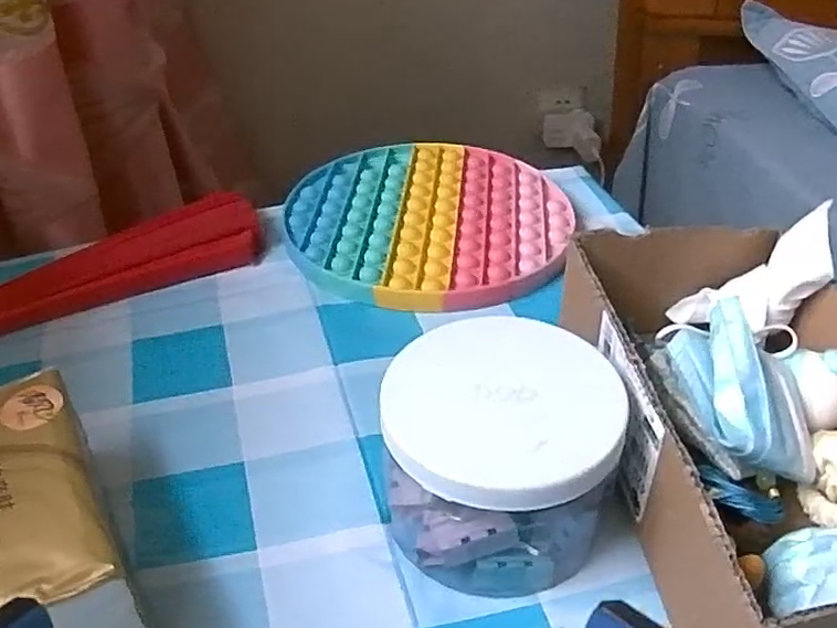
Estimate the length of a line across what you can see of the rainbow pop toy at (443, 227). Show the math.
Actual size ≈ 18.7 cm
Edges: (285, 227), (573, 227)
Size in the image = 573 − 285 = 288 px
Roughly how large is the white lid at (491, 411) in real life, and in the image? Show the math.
Actual size ≈ 9.4 cm
Edges: (380, 402), (626, 422)
Size in the image = √((626 − 380)² + (422 − 402)²) = 247 px
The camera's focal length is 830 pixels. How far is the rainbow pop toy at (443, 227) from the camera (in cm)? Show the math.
Distance = focal length × actual size ÷ size in the image = 830 × 18.7 ÷ 288 = 53.9 cm
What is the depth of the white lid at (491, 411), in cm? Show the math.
Distance = focal length × actual size ÷ size in the image = 830 × 9.4 ÷ 247 = 31.6 cm
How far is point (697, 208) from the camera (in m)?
0.970
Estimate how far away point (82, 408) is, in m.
0.427
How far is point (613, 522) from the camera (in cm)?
34.1
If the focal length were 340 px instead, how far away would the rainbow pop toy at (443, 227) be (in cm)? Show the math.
Distance = focal length × actual size ÷ size in the image = 340 × 18.7 ÷ 288 = 22.1 cm
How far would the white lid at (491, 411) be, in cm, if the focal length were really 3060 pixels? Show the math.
Distance = focal length × actual size ÷ size in the image = 3060 × 9.4 ÷ 247 = 116.5 cm
